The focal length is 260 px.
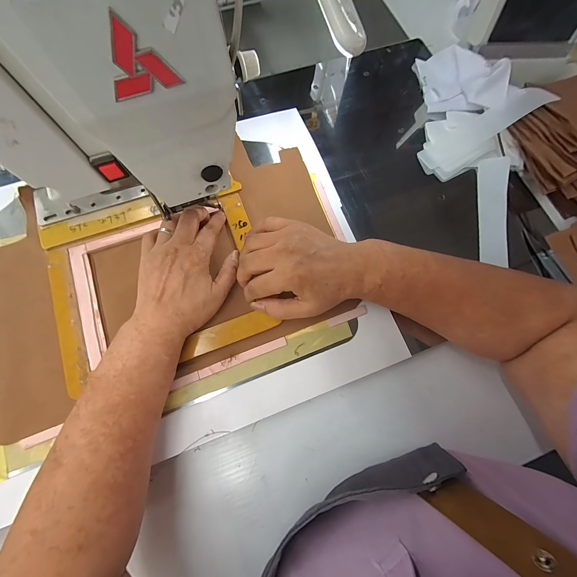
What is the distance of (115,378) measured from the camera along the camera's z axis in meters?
0.226

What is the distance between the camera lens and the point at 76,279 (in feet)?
0.998

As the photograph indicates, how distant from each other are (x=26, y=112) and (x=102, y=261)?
0.204 m

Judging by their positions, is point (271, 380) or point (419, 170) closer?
point (271, 380)

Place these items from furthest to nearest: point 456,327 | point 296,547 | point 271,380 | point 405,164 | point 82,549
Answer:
point 405,164 > point 271,380 > point 456,327 > point 296,547 > point 82,549

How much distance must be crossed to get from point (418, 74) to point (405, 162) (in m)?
0.165

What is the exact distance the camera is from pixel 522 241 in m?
0.344

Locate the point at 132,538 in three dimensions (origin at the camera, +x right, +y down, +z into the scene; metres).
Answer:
(-0.129, 0.206, 0.216)

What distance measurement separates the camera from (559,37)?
0.376 meters

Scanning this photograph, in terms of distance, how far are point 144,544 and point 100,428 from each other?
6.06 inches

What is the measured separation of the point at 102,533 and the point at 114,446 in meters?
0.055

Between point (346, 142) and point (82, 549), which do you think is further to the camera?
point (346, 142)

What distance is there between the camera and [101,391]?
22.2 cm

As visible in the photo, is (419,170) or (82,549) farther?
(419,170)

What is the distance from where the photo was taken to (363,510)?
21.7 cm

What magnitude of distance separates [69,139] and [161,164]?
0.176ft

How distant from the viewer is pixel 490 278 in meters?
0.257

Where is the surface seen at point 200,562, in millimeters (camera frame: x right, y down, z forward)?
(-86, 270, 258)

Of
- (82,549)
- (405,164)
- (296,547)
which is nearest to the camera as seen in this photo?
(82,549)

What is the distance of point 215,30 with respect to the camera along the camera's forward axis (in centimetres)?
13.3

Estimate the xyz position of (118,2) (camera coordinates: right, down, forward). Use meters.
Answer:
(-0.074, -0.124, 0.114)

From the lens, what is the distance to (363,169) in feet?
1.201

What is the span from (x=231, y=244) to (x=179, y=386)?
0.564ft
